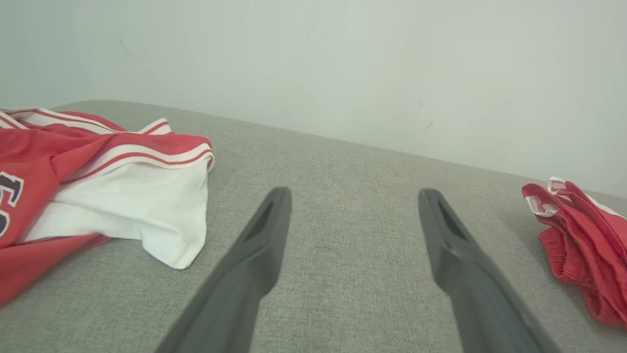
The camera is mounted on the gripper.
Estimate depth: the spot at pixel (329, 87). 0.605m.
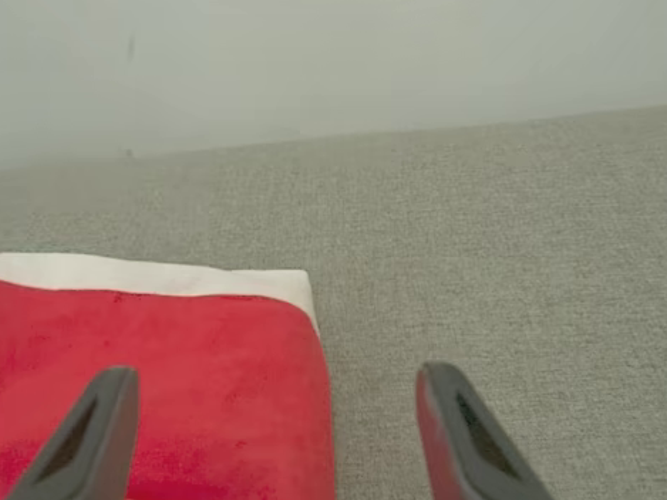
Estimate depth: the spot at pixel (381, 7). 0.534m.
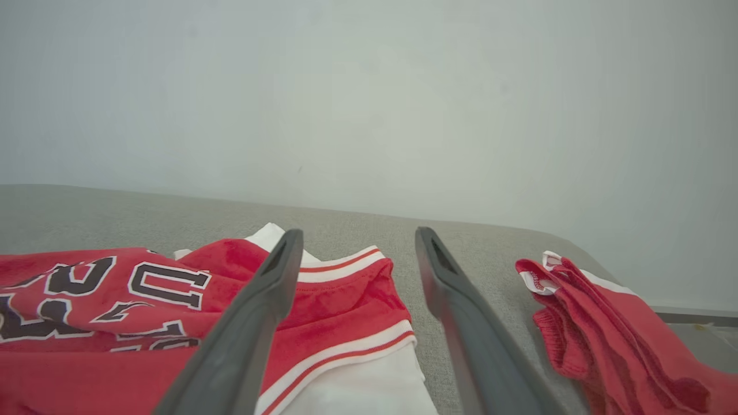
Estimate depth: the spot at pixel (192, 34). 0.486m.
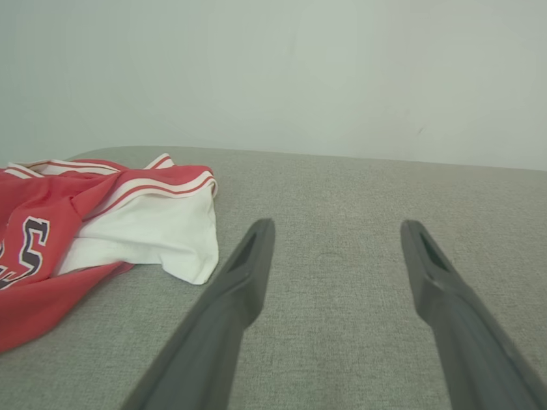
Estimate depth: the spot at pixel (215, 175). 0.389m.
